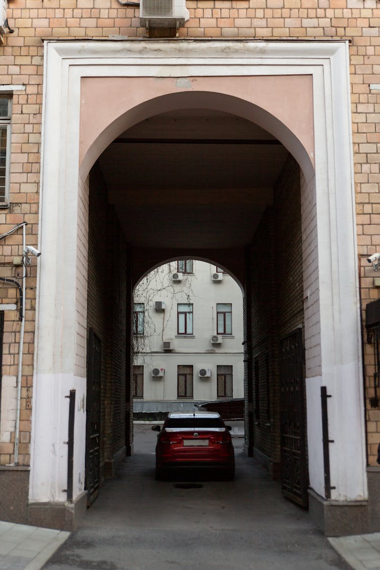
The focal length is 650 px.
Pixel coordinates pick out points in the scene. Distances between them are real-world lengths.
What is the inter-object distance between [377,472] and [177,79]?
19.1 feet

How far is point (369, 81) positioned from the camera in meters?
8.90

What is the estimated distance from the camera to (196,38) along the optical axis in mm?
9023

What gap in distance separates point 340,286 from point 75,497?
4283 millimetres

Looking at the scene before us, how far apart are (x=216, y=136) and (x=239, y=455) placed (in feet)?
33.1

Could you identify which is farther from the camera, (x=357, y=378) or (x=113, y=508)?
(x=113, y=508)

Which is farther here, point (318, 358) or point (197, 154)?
point (197, 154)

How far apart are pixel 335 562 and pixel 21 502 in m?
3.74

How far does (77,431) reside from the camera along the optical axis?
27.8 ft

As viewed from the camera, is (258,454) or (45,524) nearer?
(45,524)

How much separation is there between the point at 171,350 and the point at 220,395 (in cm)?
376

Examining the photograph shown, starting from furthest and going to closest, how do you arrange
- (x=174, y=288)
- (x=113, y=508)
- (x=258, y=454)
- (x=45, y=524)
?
1. (x=174, y=288)
2. (x=258, y=454)
3. (x=113, y=508)
4. (x=45, y=524)

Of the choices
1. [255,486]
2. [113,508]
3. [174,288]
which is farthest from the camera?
[174,288]

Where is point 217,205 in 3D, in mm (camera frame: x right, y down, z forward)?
(647, -1865, 15219)

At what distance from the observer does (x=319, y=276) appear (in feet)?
27.5

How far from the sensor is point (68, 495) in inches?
313

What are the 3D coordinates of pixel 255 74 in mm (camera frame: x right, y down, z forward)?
(910, -2925, 9008)

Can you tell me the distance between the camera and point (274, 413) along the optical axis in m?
14.0

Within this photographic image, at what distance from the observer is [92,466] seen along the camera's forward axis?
10234 millimetres

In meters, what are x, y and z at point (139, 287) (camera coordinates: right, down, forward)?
(-2.92, 0.12, 37.28)

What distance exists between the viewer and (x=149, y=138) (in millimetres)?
11812

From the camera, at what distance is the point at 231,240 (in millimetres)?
18938

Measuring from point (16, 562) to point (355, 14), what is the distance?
8155 millimetres
